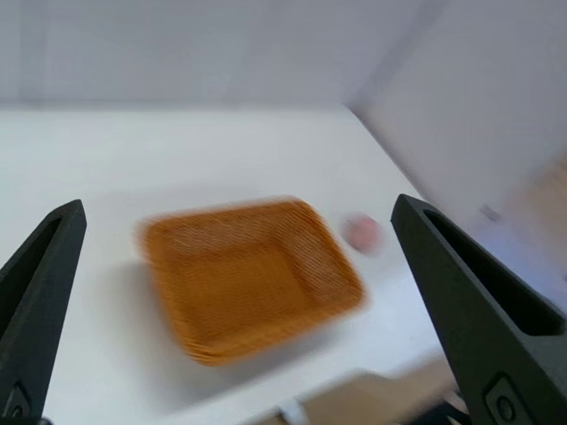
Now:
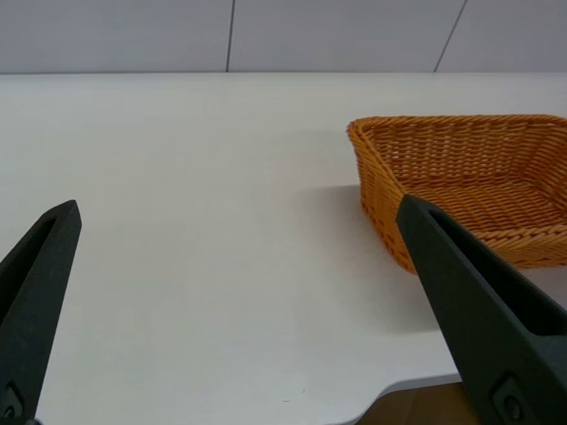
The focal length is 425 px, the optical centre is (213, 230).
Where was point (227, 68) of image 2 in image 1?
[25, 106]
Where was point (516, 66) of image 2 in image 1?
[295, 101]
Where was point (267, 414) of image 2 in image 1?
out of view
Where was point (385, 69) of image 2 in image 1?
[187, 104]
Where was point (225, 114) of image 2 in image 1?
[23, 175]
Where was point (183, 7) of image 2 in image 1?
out of view
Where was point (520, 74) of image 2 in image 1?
[298, 107]
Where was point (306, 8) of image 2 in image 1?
[107, 56]
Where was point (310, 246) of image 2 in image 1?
[104, 337]
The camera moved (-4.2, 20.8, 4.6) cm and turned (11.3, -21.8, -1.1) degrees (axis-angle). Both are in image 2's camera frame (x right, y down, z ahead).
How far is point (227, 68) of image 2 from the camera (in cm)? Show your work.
Match in image 1: (25, 106)
Lens distortion: small
Corrected for the turn = (25, 106) rotated by (-11.3, 21.8, 1.1) degrees = (203, 199)
Parallax in y = 199 − 68 = 131 px
Pixels from centre = 199 − 230 = -31 px
Depth = (focal length × move down − pixels from centre × move ahead) ÷ parallax = (425 × 20.8 − (-31) × 4.6) ÷ 131 = (8840 − (-142.6)) ÷ 131 = 8982.6 ÷ 131 = 68.6 cm
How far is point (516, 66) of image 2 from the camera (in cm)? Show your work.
Match in image 1: (295, 101)
Lens distortion: small
Corrected for the turn = (295, 101) rotated by (-11.3, 21.8, 1.1) degrees = (480, 179)
Parallax in y = 179 − 66 = 113 px
Pixels from centre = 179 − 230 = -51 px
Depth = (focal length × move down − pixels from centre × move ahead) ÷ parallax = (425 × 20.8 − (-51) × 4.6) ÷ 113 = (8840 − (-234.6)) ÷ 113 = 9074.6 ÷ 113 = 80.3 cm
